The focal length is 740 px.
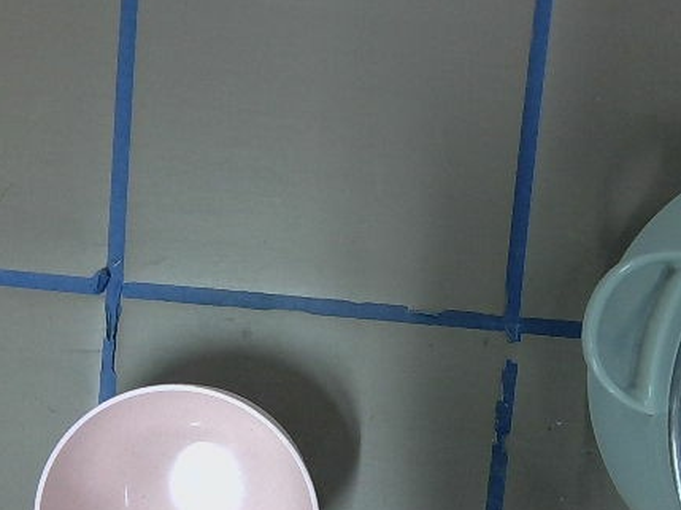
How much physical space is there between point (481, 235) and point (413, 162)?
2.32 inches

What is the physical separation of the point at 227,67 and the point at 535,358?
0.250 meters

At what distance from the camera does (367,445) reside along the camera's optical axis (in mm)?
441

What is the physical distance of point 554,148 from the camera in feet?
1.416

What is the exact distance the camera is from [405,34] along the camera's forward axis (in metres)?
0.434

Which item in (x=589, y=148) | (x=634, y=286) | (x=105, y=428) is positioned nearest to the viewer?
(x=634, y=286)

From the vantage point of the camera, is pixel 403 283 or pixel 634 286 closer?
pixel 634 286

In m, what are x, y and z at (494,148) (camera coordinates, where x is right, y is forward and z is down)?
(0.090, 0.433, -0.062)

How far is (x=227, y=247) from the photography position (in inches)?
17.43

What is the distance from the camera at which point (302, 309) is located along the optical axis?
1.447ft

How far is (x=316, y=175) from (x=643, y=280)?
0.194 meters

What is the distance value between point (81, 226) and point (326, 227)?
5.78 inches

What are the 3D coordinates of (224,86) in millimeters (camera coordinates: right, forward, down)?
(-68, 441, -99)

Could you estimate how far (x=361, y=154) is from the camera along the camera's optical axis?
43.7 centimetres

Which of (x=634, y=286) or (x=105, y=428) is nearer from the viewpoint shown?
(x=634, y=286)

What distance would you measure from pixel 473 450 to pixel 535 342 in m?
0.075

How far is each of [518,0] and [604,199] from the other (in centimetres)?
12.5

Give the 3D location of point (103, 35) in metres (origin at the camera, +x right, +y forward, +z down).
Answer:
(-0.139, 0.443, -0.128)

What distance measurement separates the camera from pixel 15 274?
0.449 meters

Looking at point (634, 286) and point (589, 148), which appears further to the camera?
point (589, 148)

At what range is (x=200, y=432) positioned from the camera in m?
0.437

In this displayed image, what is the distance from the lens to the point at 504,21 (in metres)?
0.431

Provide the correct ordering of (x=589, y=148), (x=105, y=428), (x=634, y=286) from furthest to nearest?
(x=589, y=148) → (x=105, y=428) → (x=634, y=286)
